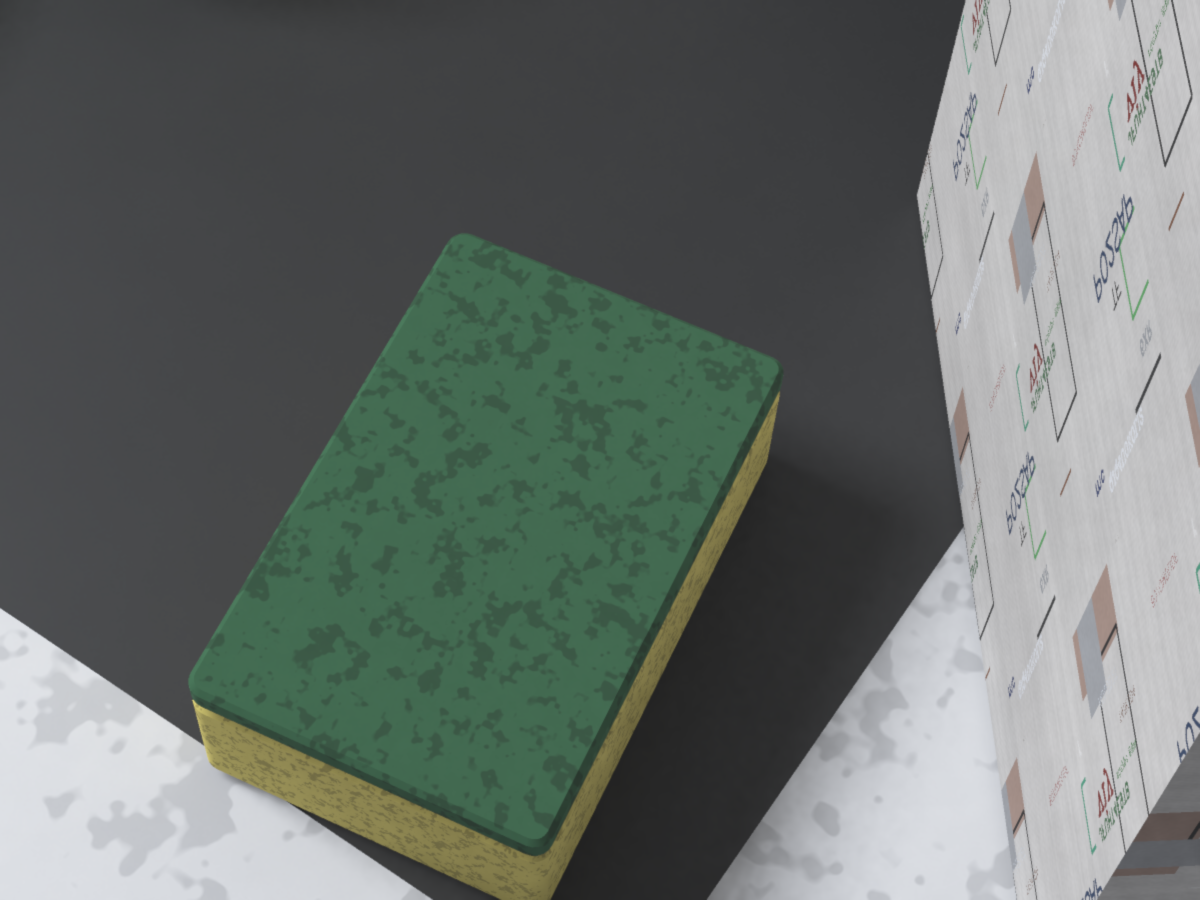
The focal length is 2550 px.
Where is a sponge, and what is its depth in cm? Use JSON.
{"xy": [489, 569], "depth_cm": 43.6}
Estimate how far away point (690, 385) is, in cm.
45.6
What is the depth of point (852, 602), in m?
0.474
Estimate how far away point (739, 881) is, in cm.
44.7
